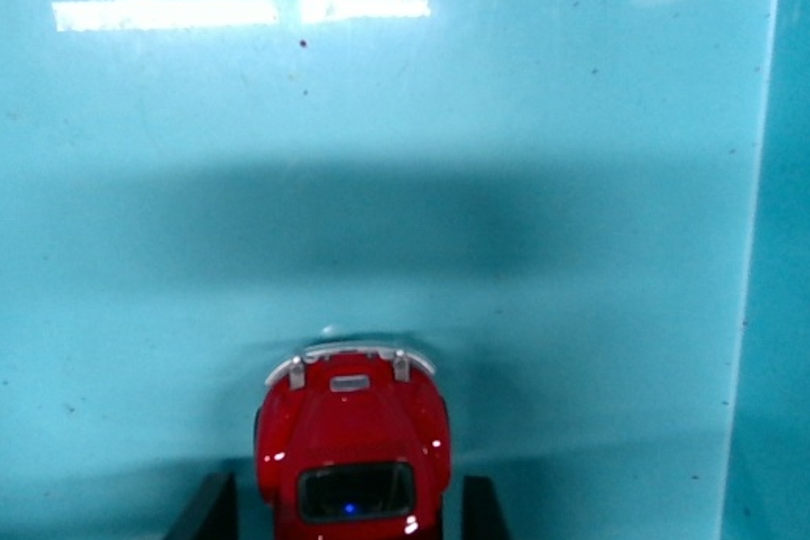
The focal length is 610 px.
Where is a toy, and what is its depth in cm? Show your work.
Pixel: (353, 490)
Endpoints: (267, 501), (440, 501)
Span in pixels = 440 - 267 = 173 px
Actual span: about 3.8 cm
Depth = focal length * actual span / span in pixels = 610 * 3.8 / 173 = 13.4 cm
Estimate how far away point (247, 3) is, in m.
0.130
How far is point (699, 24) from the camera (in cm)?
13.9
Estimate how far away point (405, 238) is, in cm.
14.7
